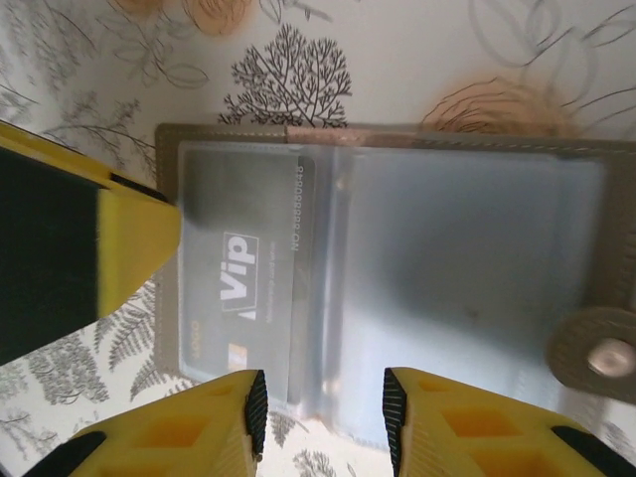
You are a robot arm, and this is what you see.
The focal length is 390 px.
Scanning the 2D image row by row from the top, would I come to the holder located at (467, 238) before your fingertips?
yep
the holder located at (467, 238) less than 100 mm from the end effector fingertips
yep
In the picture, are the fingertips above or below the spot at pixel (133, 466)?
above
